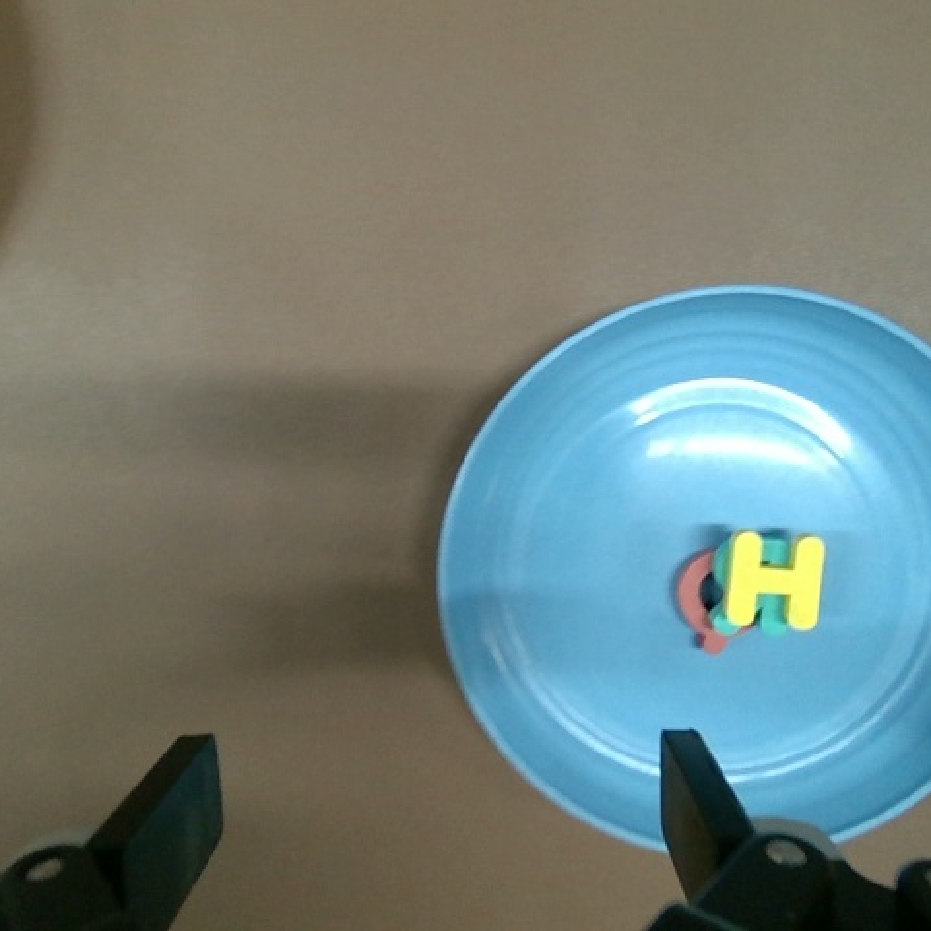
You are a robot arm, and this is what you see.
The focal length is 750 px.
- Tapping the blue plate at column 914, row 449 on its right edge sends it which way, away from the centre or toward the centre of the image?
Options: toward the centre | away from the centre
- toward the centre
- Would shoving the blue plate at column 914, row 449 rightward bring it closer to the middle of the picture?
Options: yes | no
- no
